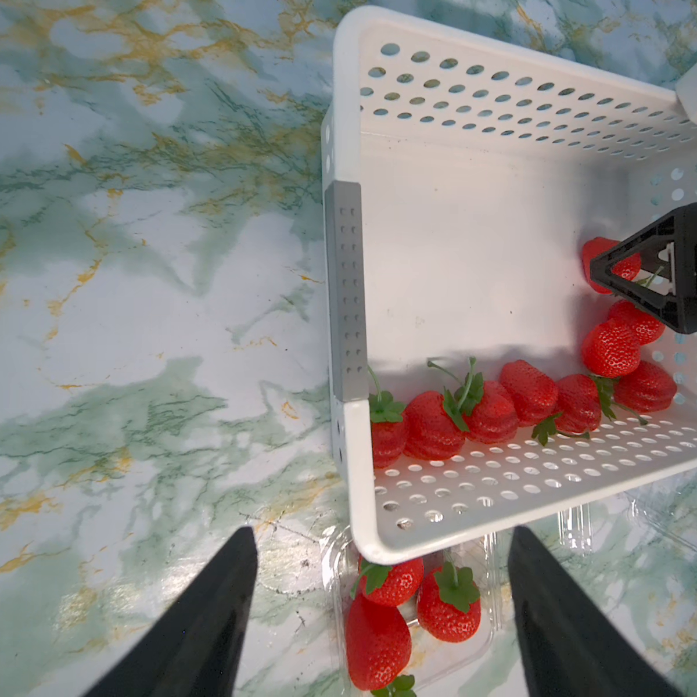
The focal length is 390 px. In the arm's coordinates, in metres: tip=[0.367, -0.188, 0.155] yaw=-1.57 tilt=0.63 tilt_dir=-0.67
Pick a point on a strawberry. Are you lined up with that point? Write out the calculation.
Strawberry: at (377, 635)
Where the gripper would land if lowered straight down: (272, 426)
Gap right in the picture ~ 0.056 m
Gap up in the picture ~ -0.113 m
Picture right, in the arm's axes = (cos(yaw), sin(yaw)) = (cos(-1.57), sin(-1.57)) = (0.001, -1.000)
Picture up, in the arm's axes = (-sin(yaw), cos(yaw)) = (1.000, 0.001)
Move = gap right * picture right + gap up * picture up = 0.056 * (0.001, -1.000) + (-0.113) * (1.000, 0.001) = (-0.113, -0.056) m
Target = tip + move = (0.367, -0.188) + (-0.113, -0.056) = (0.254, -0.244) m
Length of the move = sqrt((-0.113)**2 + (-0.056)**2) = 0.126 m
Lined up (within 0.02 m)? 0.126 >= 0.02, so no
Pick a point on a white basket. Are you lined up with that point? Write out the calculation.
White basket: at (463, 214)
Where the gripper would land if lowered straight down: (272, 426)
Gap right in the picture ~ 0.126 m
Gap up in the picture ~ 0.126 m
Picture right, in the arm's axes = (cos(yaw), sin(yaw)) = (cos(-1.57), sin(-1.57)) = (0.001, -1.000)
Picture up, in the arm's axes = (-sin(yaw), cos(yaw)) = (1.000, 0.001)
Move = gap right * picture right + gap up * picture up = 0.126 * (0.001, -1.000) + 0.126 * (1.000, 0.001) = (0.126, -0.126) m
Target = tip + move = (0.367, -0.188) + (0.126, -0.126) = (0.493, -0.314) m
Length of the move = sqrt(0.126**2 + (-0.126)**2) = 0.178 m
Lined up (within 0.02 m)? 0.178 >= 0.02, so no
